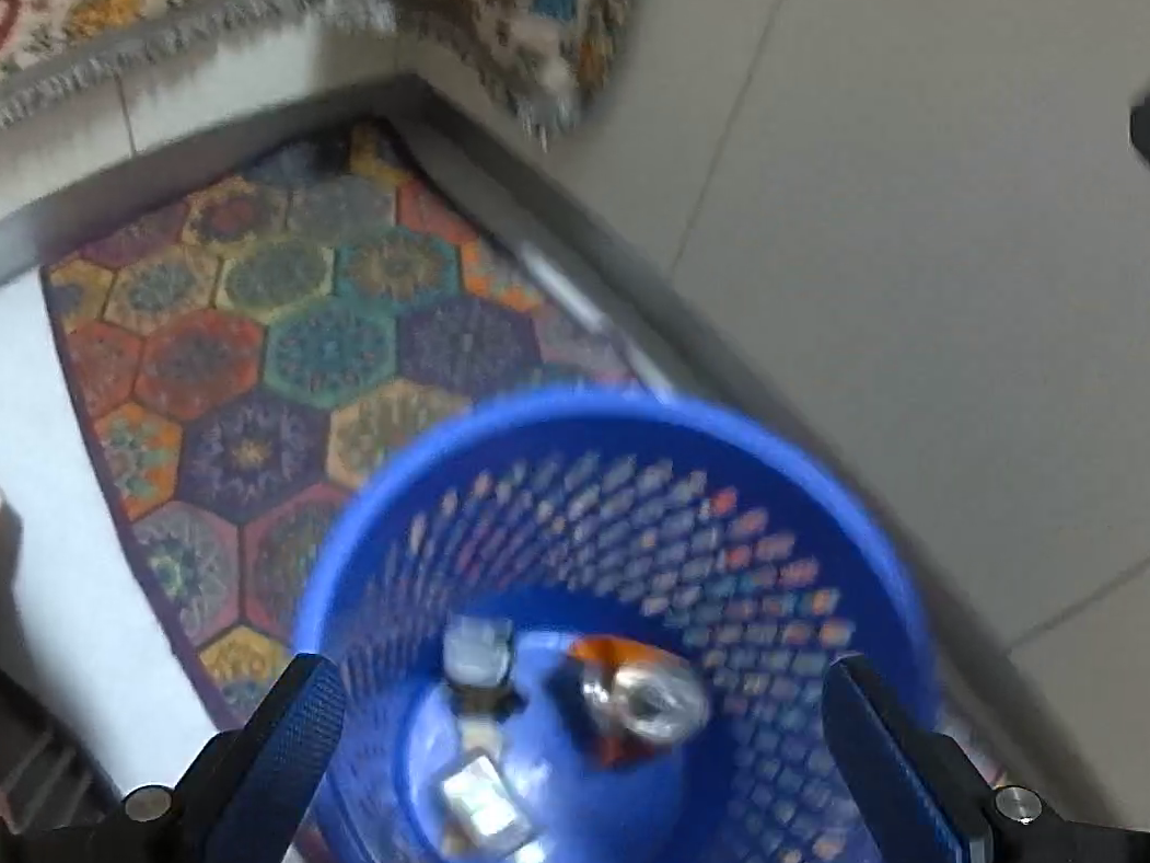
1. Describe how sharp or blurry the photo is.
The photo is rather blurry, especially around the items inside the basket.
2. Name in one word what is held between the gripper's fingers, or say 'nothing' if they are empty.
Nothing
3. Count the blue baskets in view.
Just one
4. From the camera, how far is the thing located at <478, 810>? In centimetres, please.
around 39 centimetres
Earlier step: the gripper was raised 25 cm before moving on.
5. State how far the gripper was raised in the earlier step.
The gripper was raised 25 cm.
